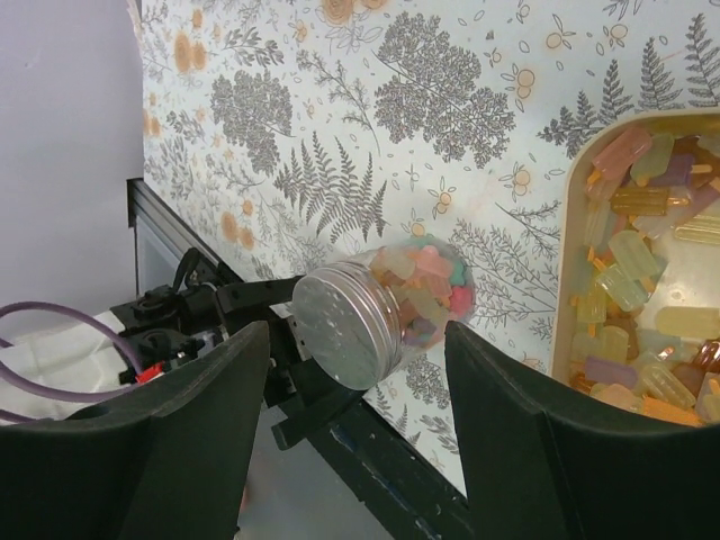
**Estimate the camera's range to the jar.**
27.0 centimeters

**Estimate the camera's range to the purple block seen at x=605, y=371.**
25.8 centimeters

**Estimate the camera's range to the lid.**
27.7 centimeters

